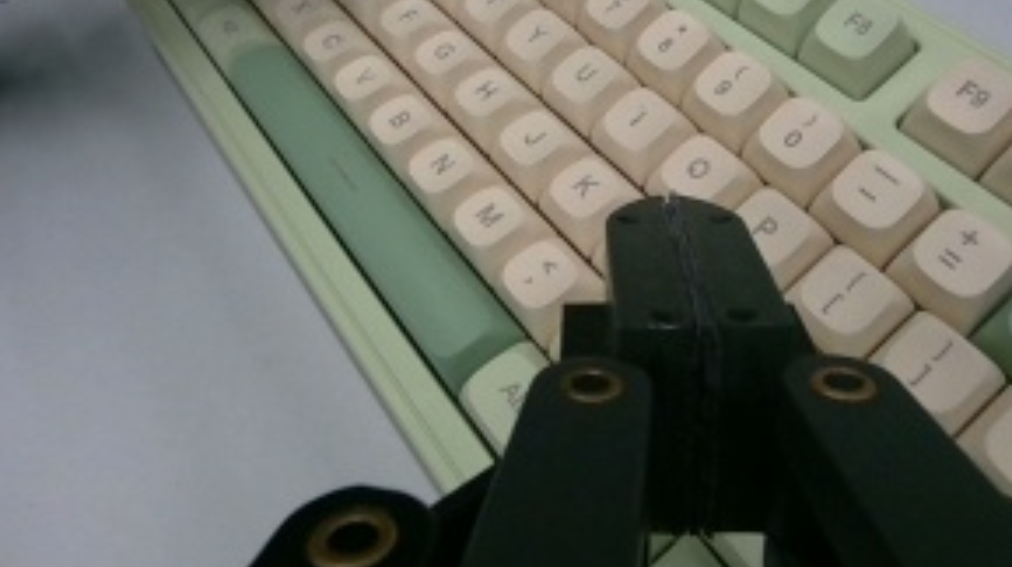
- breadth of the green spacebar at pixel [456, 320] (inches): 0.7
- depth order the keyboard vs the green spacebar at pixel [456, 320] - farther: keyboard
